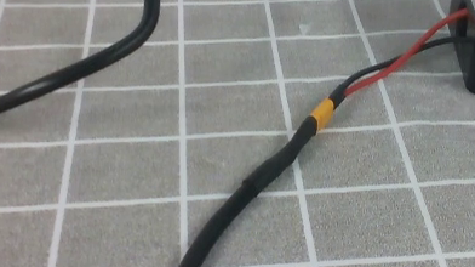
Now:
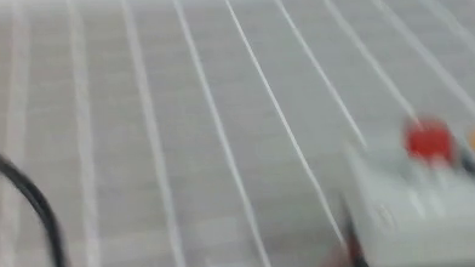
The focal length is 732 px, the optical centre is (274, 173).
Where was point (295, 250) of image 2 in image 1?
[392, 26]
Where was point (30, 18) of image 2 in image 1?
out of view
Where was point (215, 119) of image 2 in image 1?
out of view
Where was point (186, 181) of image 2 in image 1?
out of view
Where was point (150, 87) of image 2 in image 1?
out of view
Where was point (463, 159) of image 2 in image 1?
out of view
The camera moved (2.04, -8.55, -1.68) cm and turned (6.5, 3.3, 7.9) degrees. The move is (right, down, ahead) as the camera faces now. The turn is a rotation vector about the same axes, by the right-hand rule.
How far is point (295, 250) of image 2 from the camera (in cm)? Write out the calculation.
Same point in image 1: (392, 26)
Lens distortion: small
Corrected for the turn = (392, 26) rotated by (-6.5, -3.3, -7.9) degrees = (332, 100)
Shift in y = 100 - 250 = -150 px
Pixels from centre = 100 - 173 = -73 px
Depth = (focal length * move down - pixels from centre * move ahead) / shift = (732 * (-8.55) - (-73) * (-1.68)) / (-150) = (-6258.6 - 122.64) / (-150) = -6381.24 / (-150) = 42.5 cm
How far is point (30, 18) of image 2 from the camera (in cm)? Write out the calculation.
Same point in image 1: out of view, so can't triangulate
Depth ≈ 70.4 cm
